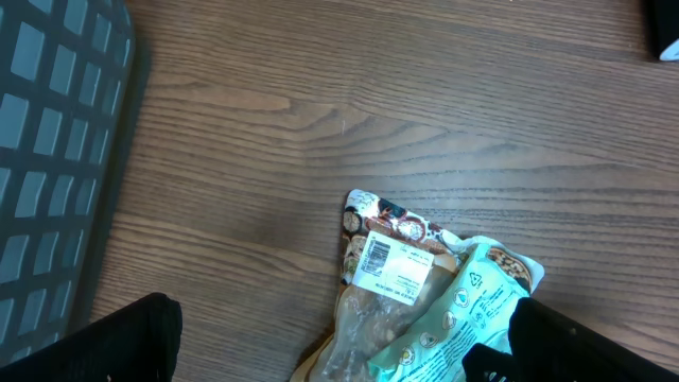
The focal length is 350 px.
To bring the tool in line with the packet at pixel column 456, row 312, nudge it right.
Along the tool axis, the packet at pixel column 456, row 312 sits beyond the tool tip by 0.096 m.
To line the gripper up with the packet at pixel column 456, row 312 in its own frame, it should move 0.076 m right and 0.097 m down.
